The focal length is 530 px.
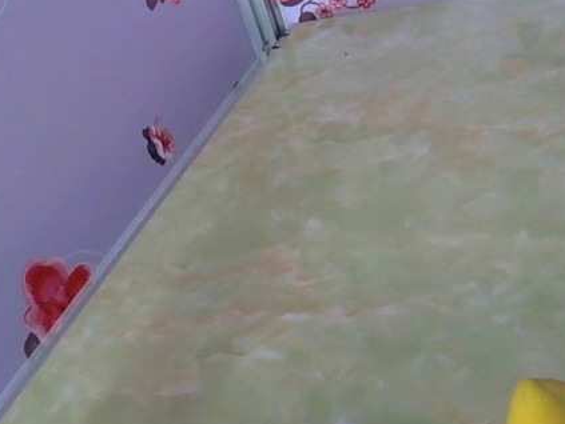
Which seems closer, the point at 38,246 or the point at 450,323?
the point at 450,323

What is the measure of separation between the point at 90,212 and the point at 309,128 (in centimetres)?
19.3

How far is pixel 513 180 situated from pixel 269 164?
166 millimetres

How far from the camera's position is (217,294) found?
30.8 cm

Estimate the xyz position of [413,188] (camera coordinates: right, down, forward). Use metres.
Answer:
(0.079, -0.014, 0.326)

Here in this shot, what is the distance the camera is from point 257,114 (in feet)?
1.50

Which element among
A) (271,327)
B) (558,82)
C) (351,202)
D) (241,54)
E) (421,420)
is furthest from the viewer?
(241,54)

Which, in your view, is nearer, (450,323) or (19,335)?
(450,323)

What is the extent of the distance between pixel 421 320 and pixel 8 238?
11.23 inches

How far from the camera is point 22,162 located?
0.37 meters

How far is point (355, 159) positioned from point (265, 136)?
9.0 cm

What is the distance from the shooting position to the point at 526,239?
0.27 meters

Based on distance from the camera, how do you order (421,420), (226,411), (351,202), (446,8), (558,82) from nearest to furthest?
1. (421,420)
2. (226,411)
3. (351,202)
4. (558,82)
5. (446,8)

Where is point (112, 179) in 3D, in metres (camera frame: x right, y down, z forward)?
(-0.148, -0.029, 0.448)

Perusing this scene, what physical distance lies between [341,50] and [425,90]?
0.13m

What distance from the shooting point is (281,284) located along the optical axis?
29.8 centimetres

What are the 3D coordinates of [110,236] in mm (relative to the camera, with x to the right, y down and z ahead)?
(-151, 22, 448)

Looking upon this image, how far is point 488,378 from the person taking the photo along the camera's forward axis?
8.87 inches

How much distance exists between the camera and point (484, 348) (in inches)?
9.26

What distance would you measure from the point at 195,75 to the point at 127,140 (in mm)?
122

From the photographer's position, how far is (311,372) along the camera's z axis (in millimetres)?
251

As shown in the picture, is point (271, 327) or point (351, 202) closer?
point (271, 327)

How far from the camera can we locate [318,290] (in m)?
0.29
